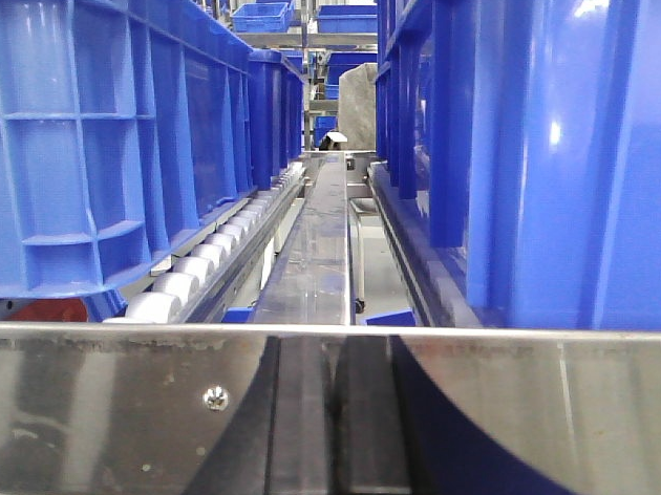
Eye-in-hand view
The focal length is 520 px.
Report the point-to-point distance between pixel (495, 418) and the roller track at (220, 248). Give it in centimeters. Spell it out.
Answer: twenty-seven centimetres
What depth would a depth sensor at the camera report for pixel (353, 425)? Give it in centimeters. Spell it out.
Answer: eight centimetres
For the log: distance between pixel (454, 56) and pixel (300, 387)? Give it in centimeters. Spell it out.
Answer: twenty-six centimetres
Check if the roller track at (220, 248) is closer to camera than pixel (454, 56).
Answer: no
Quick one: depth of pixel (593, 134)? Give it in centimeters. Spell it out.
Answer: nineteen centimetres
